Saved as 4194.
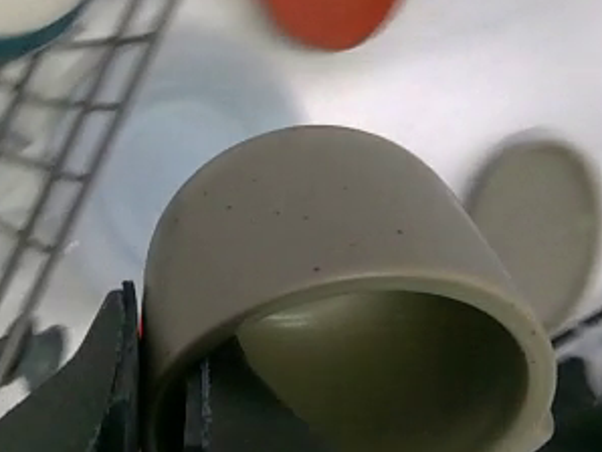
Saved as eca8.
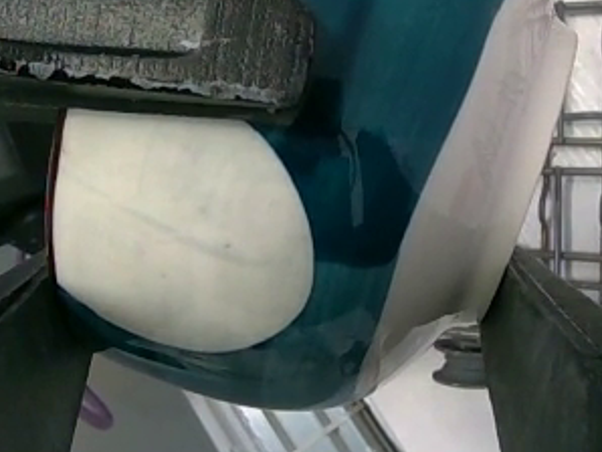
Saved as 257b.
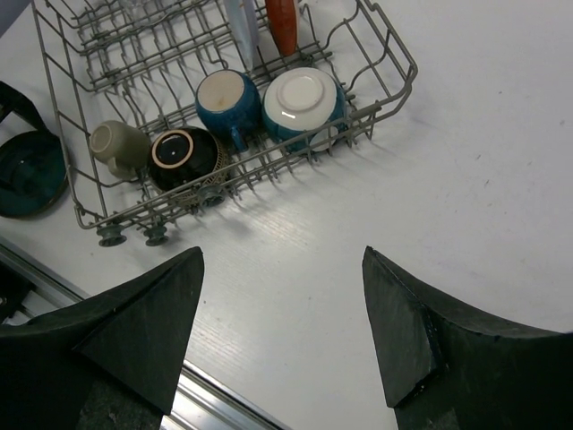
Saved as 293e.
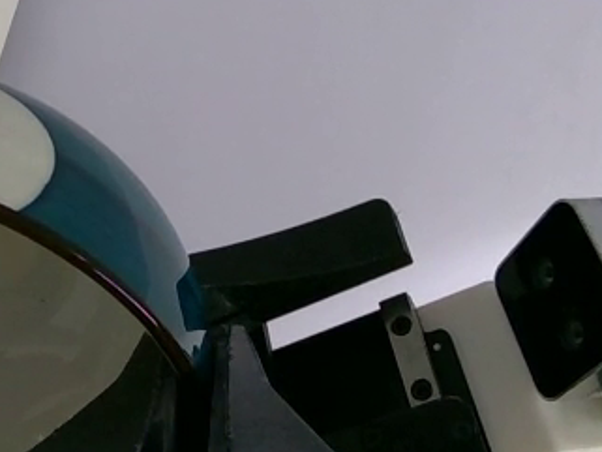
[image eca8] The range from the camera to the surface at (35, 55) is 3.6 inches.
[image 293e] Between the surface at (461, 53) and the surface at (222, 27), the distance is 11.1 inches.
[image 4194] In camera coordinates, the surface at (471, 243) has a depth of 5.0 inches.
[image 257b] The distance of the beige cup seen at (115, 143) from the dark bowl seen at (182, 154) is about 4.1 inches.
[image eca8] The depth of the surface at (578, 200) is 15.6 inches.
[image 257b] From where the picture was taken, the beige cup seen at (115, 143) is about 18.0 inches away.
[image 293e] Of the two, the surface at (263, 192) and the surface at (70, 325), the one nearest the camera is the surface at (70, 325).
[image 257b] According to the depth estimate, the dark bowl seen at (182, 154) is 16.8 inches from the camera.
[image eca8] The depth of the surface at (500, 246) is 5.0 inches.
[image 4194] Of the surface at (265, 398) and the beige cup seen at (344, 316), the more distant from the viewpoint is the beige cup seen at (344, 316).
